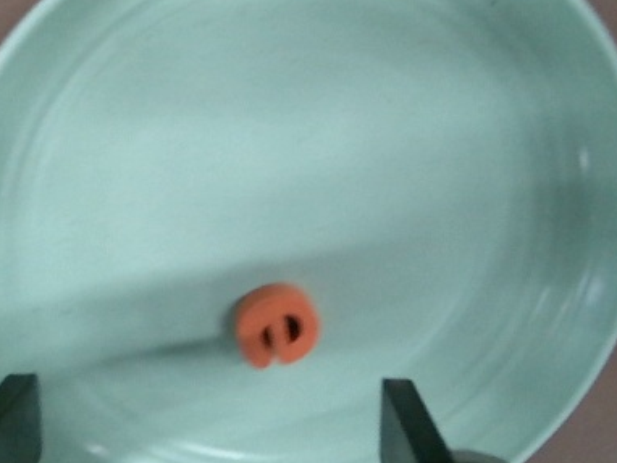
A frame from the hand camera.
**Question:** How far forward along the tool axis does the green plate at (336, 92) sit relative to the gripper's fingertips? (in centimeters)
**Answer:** 2.2 cm

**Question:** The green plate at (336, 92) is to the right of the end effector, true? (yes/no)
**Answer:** Yes

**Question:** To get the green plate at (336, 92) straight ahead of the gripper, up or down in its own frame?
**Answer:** Up

